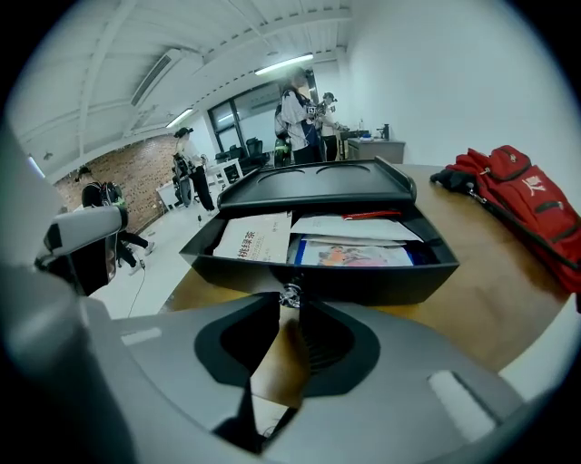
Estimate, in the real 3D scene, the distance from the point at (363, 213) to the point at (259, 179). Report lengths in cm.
18.2 cm
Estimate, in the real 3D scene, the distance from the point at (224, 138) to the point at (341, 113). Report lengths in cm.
341.6 cm
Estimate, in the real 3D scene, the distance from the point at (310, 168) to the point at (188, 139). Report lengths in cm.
255.1 cm
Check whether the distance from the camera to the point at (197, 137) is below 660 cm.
yep
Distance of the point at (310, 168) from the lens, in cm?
23.6 cm
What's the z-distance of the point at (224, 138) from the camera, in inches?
141.4 in
